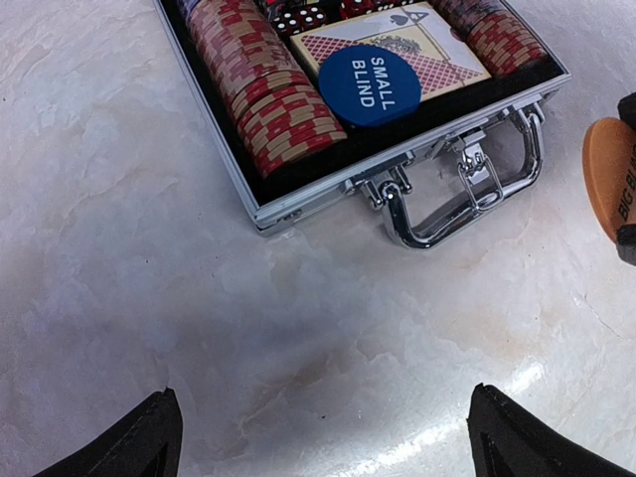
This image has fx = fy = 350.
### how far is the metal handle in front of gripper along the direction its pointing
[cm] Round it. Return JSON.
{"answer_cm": 8}

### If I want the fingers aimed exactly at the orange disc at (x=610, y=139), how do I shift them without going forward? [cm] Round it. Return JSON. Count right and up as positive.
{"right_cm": 10, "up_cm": 8}

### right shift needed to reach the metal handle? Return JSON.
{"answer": true}

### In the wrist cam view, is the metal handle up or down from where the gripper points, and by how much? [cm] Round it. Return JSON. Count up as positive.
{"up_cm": 3}

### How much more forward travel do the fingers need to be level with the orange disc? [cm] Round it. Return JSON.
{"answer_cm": 3}

